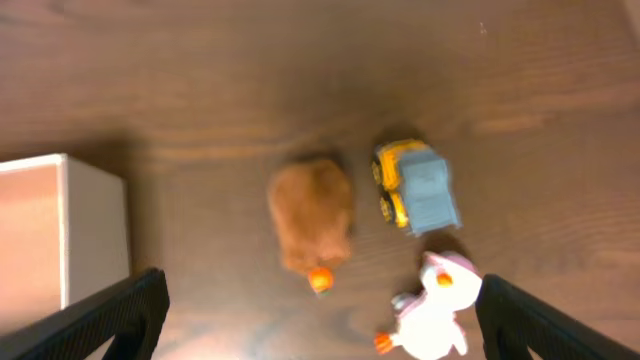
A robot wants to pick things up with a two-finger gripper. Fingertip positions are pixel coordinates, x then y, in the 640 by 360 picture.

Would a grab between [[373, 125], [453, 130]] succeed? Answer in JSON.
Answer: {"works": false, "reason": "misses"}

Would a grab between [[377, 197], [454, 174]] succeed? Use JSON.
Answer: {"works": true}

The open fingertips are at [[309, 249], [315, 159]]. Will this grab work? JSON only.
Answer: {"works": false, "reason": "slips"}

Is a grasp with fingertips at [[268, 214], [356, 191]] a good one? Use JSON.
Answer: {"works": true}

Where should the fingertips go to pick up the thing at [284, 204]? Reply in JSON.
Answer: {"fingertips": [[264, 216], [355, 222]]}

